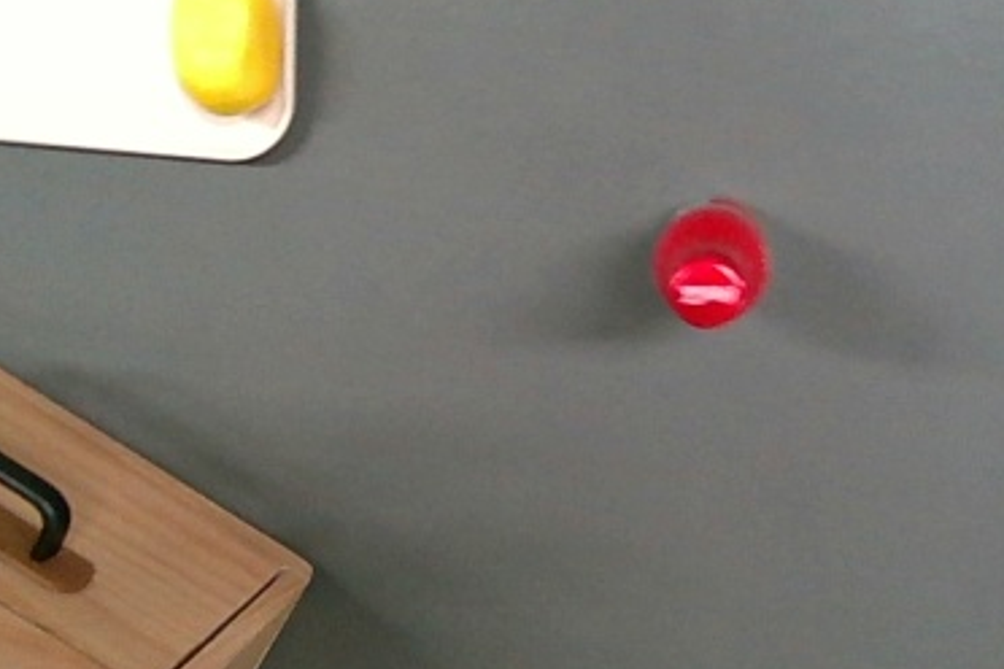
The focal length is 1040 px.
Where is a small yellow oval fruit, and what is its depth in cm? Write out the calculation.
Position in the image: (228, 33)
Edge pixels: (174, 32), (282, 32)
Apparent size = 282 - 174 = 108 px
True size ≈ 5.3 cm
Depth = focal length · true size / apparent size = 1040 · 5.3 / 108 = 51.0 cm
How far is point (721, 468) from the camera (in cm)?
60.4
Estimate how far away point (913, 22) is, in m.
0.55
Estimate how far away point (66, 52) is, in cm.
57.5
